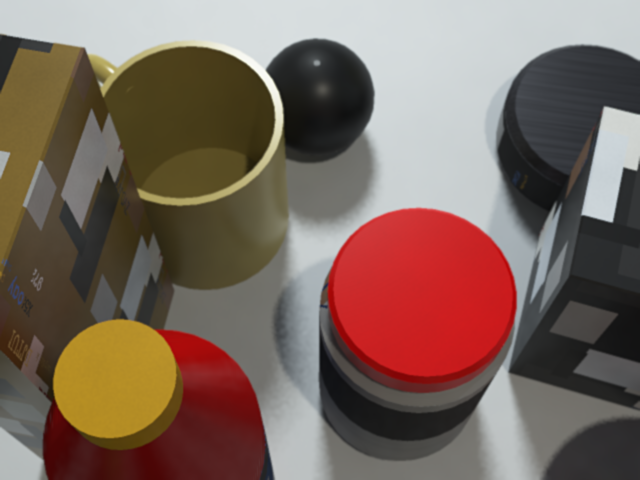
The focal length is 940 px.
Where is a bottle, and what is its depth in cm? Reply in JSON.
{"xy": [150, 411], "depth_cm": 22.6}
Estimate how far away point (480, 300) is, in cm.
32.0
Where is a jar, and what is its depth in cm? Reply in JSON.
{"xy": [412, 331], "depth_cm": 31.5}
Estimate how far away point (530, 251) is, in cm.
45.6
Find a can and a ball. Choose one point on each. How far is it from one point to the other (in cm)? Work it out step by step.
Can: at (560, 114), depth ≈ 44.8 cm
Ball: at (322, 95), depth ≈ 43.1 cm
Difference in the image plane ≈ 11.4 cm
Depth difference = 44.8 − 43.1 = 1.7 cm
Total distance = √(difference in the image plane² + depth difference²) = √(11.4² + 1.7²) = 11.5 cm
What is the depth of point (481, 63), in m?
0.503
